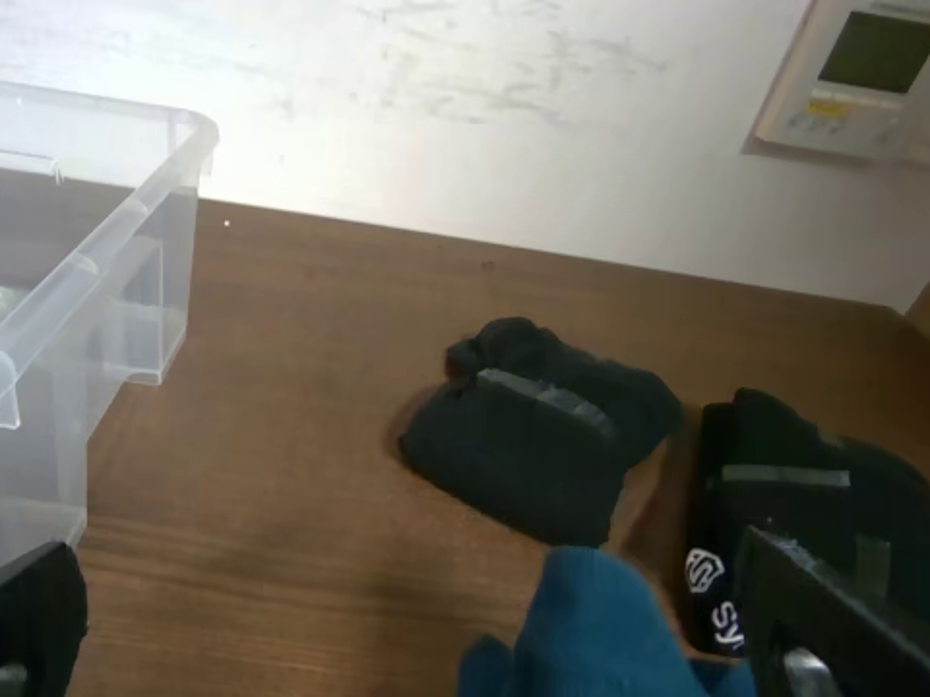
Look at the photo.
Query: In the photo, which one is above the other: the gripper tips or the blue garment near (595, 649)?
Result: the gripper tips
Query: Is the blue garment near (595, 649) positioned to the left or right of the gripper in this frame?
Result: right
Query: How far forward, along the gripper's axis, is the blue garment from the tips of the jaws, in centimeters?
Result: 4.0
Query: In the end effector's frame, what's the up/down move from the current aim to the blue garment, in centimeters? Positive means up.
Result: -6.4
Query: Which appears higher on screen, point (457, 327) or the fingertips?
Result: point (457, 327)
